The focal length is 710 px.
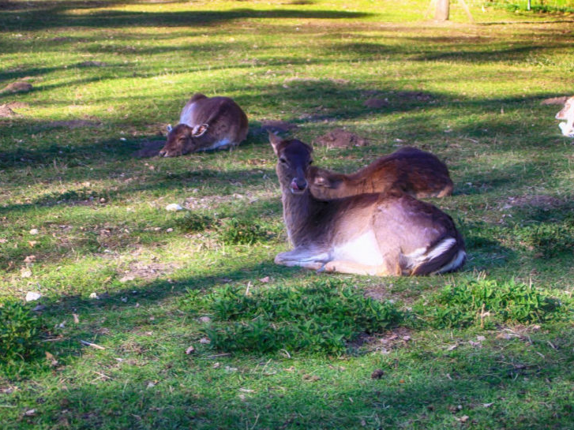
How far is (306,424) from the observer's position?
12.4 feet

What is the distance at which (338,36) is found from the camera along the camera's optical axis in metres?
22.7

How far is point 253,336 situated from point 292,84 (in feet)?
35.7

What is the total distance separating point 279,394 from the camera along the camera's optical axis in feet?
13.3

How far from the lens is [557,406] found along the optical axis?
12.9ft

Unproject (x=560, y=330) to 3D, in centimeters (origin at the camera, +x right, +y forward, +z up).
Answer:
(186, 487, -79)

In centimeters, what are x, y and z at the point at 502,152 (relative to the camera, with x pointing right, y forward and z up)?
(304, 1008, 88)

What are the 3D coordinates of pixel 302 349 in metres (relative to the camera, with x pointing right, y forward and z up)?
(0.10, 4.57, -0.87)

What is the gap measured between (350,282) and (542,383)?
199cm

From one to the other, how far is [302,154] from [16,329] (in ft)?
10.4

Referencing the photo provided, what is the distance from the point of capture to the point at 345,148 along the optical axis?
10455mm

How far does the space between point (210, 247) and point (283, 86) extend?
27.9 ft

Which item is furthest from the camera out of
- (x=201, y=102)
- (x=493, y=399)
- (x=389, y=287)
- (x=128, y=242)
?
(x=201, y=102)

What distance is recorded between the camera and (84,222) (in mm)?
7426

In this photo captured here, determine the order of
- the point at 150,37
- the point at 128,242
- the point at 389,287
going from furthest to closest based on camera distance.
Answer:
the point at 150,37 > the point at 128,242 > the point at 389,287

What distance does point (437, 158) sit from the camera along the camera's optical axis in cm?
916

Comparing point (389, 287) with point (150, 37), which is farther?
point (150, 37)

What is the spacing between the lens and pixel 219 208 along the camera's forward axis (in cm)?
800

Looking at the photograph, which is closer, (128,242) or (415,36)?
(128,242)

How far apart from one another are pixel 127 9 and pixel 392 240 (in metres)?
26.8

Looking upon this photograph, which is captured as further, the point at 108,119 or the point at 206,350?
the point at 108,119

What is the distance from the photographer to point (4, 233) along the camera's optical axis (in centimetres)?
700

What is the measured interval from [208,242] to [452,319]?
274cm
